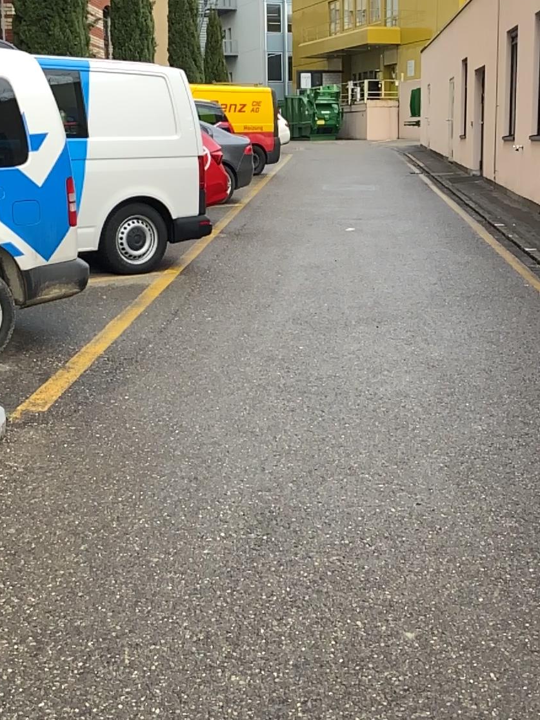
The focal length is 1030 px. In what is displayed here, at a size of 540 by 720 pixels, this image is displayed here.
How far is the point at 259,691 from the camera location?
9.16 feet

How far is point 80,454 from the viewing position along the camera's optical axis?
4481 millimetres

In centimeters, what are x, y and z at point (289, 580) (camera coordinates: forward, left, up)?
(342, -6, -72)

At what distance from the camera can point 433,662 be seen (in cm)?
293

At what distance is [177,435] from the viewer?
15.5 ft

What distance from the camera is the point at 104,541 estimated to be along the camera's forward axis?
3.68 m

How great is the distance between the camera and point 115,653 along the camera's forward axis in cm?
297

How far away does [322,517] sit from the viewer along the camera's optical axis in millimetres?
3905

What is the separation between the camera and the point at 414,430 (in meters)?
4.79

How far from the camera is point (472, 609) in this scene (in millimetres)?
3235
